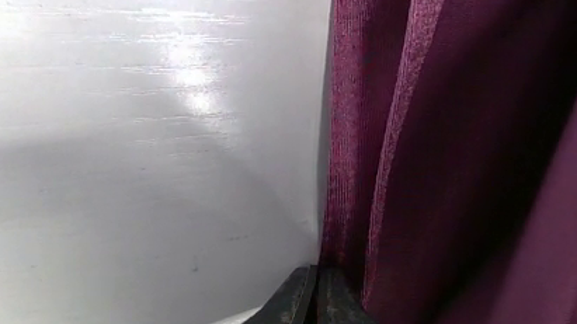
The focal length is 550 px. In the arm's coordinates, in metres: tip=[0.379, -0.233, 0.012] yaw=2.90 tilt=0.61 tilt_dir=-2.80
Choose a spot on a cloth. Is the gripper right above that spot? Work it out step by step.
Cloth: at (556, 44)
Going straight down, the gripper lands at: (316, 276)
Gap right in the picture ≈ 0.063 m
Gap up in the picture ≈ 0.057 m
Picture right, in the arm's axes = (cos(yaw), sin(yaw)) = (cos(2.90), sin(2.90)) = (-0.971, 0.239)
Picture up, in the arm's axes = (-sin(yaw), cos(yaw)) = (-0.239, -0.971)
Move = gap right · picture right + gap up · picture up = 0.063 · (-0.971, 0.239) + 0.057 · (-0.239, -0.971) = (-0.075, -0.040) m
Target = tip + move = (0.379, -0.233) + (-0.075, -0.040) = (0.304, -0.273) m
Length of the move = √((-0.075)² + (-0.040)²) = 0.085 m
Lined up (within 0.02 m)? 0.085 ≥ 0.02, so no
